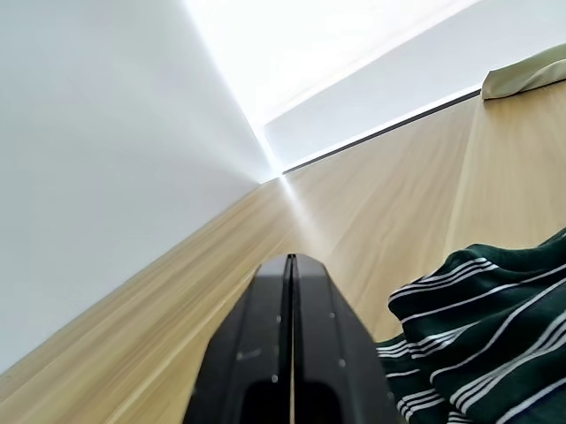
Q: Which is at less depth: the counter @ <380, 203> or the T-shirt @ <478, 336>?
(1) the T-shirt
(2) the counter
A: (1)
Q: In this picture, how far from the camera is the point at <186, 372>?
(1) 19 inches
(2) 10 inches
A: (2)
Q: Roughly how far is the counter @ <380, 203> from the T-shirt @ <478, 336> in the actual scene?
(1) 10 inches
(2) 6 inches
A: (1)
Q: Taking 16 inches as the threshold, is the point at <447, 253> beyond it from the camera?
(1) Yes
(2) No
A: (2)
Q: camera to the point at <5, 132> longer than camera to the point at <137, 147>?
(1) No
(2) Yes
A: (1)
Q: Could you estimate how far the point at <85, 356> is from the camera?
(1) 15 inches
(2) 27 inches
A: (1)
Q: What's the distance to the point at <183, 196> from the camera position?
(1) 12 inches
(2) 29 inches
(3) 19 inches
(4) 45 inches
A: (2)
